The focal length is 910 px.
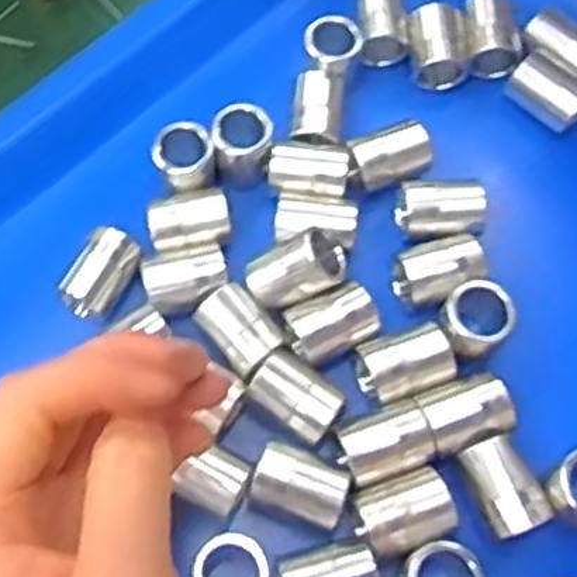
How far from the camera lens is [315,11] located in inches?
16.72

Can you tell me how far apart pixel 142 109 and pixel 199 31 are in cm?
4.6

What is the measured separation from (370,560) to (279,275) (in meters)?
0.099

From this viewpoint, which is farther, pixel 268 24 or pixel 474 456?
pixel 268 24

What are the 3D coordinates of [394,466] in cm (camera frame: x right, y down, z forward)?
(3.5, 5.9, 31.5)

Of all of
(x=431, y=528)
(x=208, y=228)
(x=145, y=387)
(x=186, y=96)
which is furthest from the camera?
(x=186, y=96)

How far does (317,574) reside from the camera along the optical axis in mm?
298

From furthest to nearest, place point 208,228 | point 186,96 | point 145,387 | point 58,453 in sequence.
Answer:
point 186,96
point 208,228
point 58,453
point 145,387

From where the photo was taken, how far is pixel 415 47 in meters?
0.382

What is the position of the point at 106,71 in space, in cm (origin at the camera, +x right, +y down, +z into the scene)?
(-8.5, -10.1, 41.0)

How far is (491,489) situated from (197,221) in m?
0.138

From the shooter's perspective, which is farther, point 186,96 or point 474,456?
point 186,96

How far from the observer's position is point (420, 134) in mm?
357

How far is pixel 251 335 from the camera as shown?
12.94 inches

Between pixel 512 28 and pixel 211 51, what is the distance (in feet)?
0.447

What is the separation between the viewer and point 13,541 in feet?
0.672

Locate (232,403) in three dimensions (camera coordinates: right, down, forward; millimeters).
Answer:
(-20, 40, 324)

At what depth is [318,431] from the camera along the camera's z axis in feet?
1.049

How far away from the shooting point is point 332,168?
0.352 m

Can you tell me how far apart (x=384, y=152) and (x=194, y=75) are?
0.388ft

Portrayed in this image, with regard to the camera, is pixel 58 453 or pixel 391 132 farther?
pixel 391 132

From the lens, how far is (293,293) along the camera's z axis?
332mm
